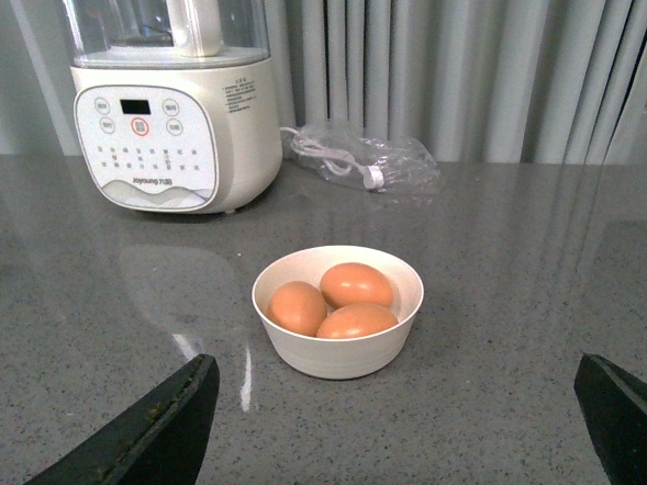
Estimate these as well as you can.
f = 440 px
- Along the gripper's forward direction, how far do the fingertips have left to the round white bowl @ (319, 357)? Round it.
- ~13cm
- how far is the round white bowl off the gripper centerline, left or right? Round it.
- Left: 3cm
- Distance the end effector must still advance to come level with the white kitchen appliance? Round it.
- ~37cm
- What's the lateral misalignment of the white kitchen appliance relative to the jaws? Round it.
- Left: 18cm
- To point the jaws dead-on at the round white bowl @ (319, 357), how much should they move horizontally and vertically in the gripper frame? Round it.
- Left: 3cm, down: 11cm
